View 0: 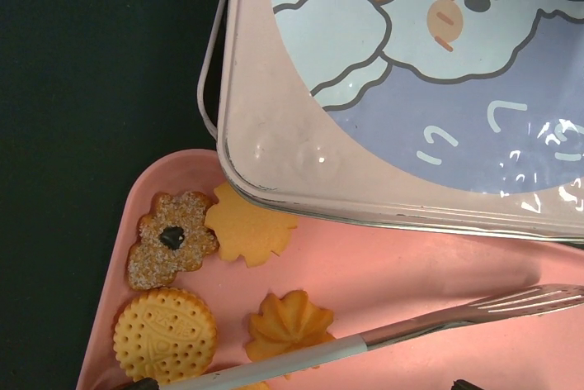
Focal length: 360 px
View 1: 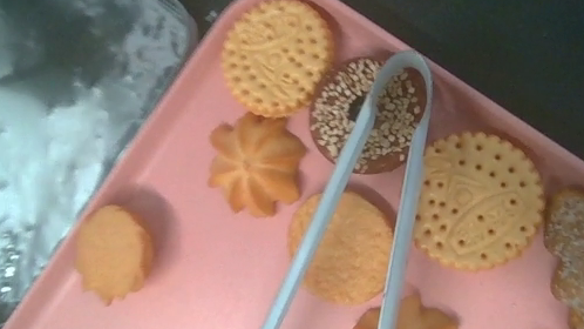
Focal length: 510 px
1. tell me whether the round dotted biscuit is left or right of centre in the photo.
right
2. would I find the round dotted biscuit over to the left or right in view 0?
left
